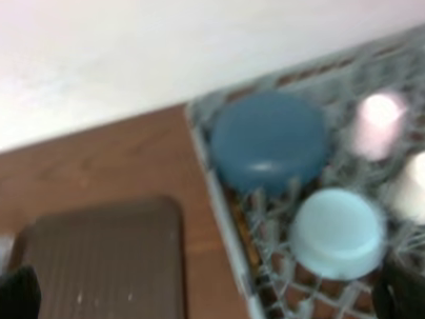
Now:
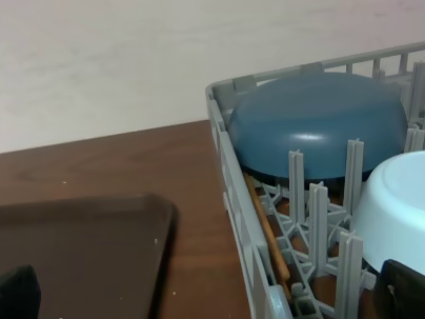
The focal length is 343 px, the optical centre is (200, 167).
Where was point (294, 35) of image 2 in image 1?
[250, 37]
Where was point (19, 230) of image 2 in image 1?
[71, 231]
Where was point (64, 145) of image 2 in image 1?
[67, 138]
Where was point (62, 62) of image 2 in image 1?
[53, 78]
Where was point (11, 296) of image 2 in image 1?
on the gripper
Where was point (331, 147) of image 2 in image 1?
[279, 177]
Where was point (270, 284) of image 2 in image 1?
[250, 294]
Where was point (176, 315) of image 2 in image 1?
[196, 284]
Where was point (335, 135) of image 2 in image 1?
[281, 170]
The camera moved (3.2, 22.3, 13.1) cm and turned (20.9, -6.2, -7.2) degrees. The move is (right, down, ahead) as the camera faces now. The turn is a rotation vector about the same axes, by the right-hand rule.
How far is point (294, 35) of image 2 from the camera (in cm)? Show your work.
Match in image 1: (250, 37)
Lens distortion: small
Corrected for the turn = (250, 37) rotated by (-20.9, 6.2, 7.2) degrees = (292, 175)
Disparity in y = 175 − 35 = 140 px
Pixels from centre = 175 − 167 = 8 px
Depth = (focal length × move down − pixels from centre × move ahead) / disparity = (343 × 22.3 − 8 × 13.1) / 140 = (7648.9 − 104.8) / 140 = 7544.1 / 140 = 53.9 cm
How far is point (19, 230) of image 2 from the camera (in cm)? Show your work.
Match in image 1: (71, 231)
Lens distortion: small
Corrected for the turn = (71, 231) rotated by (-20.9, 6.2, 7.2) degrees = (82, 354)
Disparity in y = 354 − 230 = 124 px
Pixels from centre = 354 − 167 = 187 px
Depth = (focal length × move down − pixels from centre × move ahead) / disparity = (343 × 22.3 − 187 × 13.1) / 124 = (7648.9 − 2449.7) / 124 = 5199.2 / 124 = 41.9 cm
